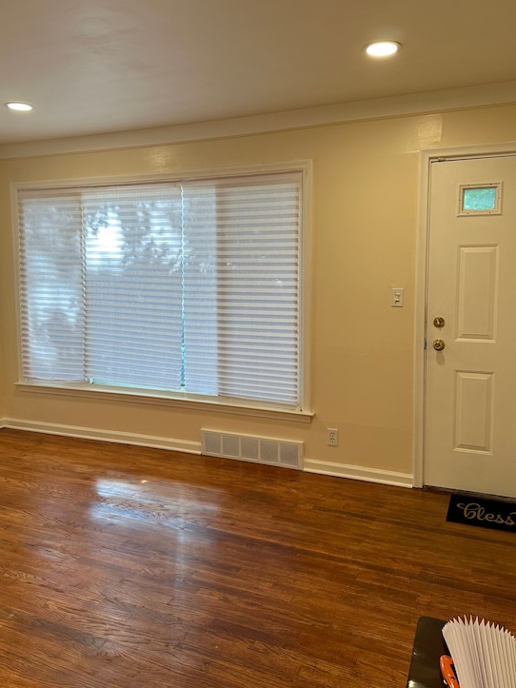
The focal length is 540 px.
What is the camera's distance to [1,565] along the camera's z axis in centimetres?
271

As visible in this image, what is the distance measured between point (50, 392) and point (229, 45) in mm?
3469

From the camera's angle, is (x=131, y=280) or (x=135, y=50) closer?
(x=135, y=50)

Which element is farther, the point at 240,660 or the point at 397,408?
the point at 397,408

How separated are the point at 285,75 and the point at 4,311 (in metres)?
3.44

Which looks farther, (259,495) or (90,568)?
(259,495)

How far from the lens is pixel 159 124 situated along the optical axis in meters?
3.99

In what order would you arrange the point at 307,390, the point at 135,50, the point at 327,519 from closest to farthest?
the point at 135,50, the point at 327,519, the point at 307,390

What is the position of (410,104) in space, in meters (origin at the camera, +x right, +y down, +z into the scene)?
(0.97, -1.52, 3.37)

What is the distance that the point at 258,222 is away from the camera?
12.8 ft

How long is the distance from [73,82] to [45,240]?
1.96 m

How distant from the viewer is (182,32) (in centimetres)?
238

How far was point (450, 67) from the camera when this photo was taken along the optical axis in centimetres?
286

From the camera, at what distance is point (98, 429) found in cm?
471

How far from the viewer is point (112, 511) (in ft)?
10.9

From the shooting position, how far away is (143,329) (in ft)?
14.5

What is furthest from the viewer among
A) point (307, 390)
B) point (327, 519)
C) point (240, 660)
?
point (307, 390)

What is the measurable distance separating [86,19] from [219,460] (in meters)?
3.04

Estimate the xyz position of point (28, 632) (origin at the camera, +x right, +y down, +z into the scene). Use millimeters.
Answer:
(-932, 1167, 2211)

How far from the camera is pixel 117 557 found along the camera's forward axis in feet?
9.14

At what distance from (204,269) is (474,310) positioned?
1.95 meters

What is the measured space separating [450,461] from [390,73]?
7.90ft

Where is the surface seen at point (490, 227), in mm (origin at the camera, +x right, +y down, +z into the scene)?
(1426, -714, 3304)
